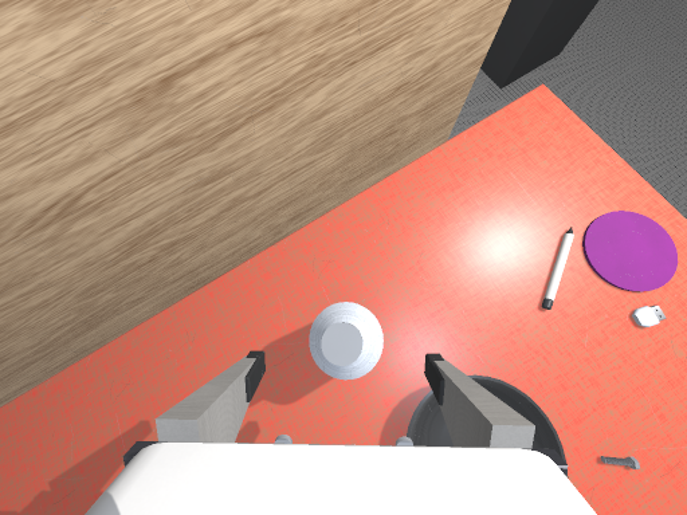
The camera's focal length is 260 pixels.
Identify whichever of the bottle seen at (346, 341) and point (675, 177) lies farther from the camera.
point (675, 177)

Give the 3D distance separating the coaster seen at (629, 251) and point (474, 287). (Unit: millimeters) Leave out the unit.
185

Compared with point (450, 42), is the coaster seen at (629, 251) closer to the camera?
Yes

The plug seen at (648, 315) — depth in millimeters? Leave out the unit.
287

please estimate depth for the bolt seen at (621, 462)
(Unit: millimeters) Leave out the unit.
259

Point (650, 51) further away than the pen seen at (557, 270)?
Yes

